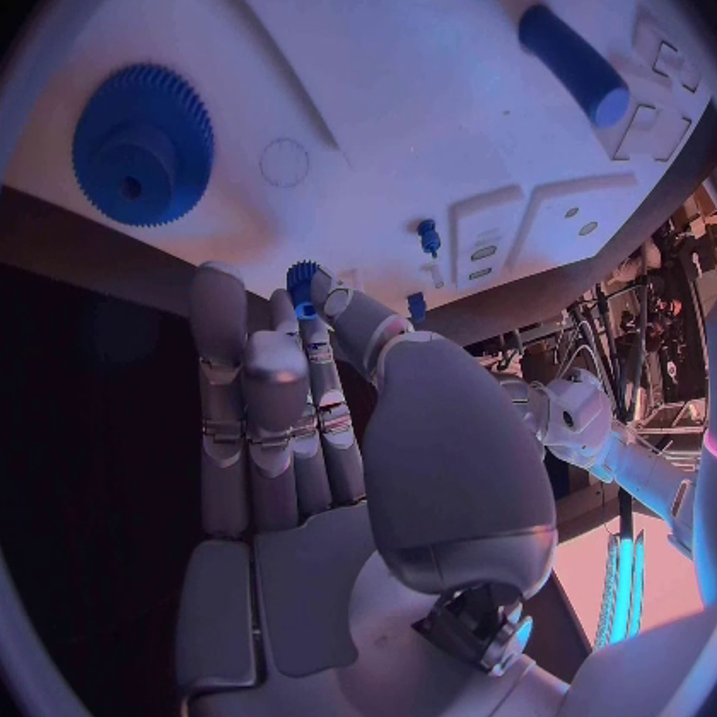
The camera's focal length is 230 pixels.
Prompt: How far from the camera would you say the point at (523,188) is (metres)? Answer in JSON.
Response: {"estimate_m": 0.118}

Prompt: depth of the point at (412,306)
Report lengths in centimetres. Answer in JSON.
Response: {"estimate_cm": 24.7}

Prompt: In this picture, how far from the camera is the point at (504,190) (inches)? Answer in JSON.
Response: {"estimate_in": 4.7}

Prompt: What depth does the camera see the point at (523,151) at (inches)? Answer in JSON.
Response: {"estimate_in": 3.6}

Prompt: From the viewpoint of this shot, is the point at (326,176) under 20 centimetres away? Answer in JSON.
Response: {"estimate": true}

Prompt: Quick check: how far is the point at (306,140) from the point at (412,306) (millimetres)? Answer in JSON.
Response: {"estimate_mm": 186}

